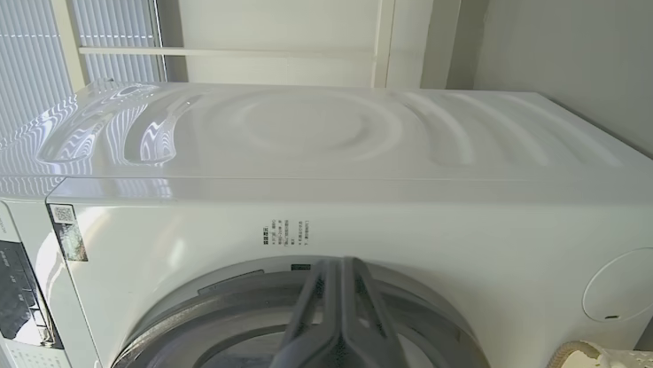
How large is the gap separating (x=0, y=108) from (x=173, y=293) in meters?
1.33

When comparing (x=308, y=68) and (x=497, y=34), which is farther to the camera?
(x=308, y=68)

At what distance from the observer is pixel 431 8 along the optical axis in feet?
3.66

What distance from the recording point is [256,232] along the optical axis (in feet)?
1.31

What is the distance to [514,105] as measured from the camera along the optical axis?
2.188 feet

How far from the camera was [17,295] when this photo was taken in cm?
43.2

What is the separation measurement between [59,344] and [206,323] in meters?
0.20

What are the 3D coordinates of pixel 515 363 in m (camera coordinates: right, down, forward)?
(0.218, 0.207, 0.488)

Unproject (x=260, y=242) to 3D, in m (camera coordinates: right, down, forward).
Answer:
(-0.061, 0.056, 0.403)

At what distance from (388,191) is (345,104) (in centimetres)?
26.3

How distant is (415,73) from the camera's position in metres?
1.19

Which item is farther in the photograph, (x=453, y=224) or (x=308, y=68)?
(x=308, y=68)

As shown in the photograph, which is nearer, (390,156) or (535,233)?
(535,233)

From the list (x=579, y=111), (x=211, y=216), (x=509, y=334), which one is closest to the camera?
(x=211, y=216)

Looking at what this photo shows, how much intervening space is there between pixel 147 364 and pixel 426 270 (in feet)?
0.96

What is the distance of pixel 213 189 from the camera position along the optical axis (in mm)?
409

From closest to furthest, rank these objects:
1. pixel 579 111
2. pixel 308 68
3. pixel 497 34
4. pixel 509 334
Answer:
pixel 509 334 → pixel 579 111 → pixel 497 34 → pixel 308 68

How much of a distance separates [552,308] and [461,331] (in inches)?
4.49

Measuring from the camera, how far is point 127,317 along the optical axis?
1.441 ft

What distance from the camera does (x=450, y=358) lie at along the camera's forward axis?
428mm

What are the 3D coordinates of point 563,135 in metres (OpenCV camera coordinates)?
(0.306, -0.062, 0.558)

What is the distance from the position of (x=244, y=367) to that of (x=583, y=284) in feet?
1.26

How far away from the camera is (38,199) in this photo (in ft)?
1.27
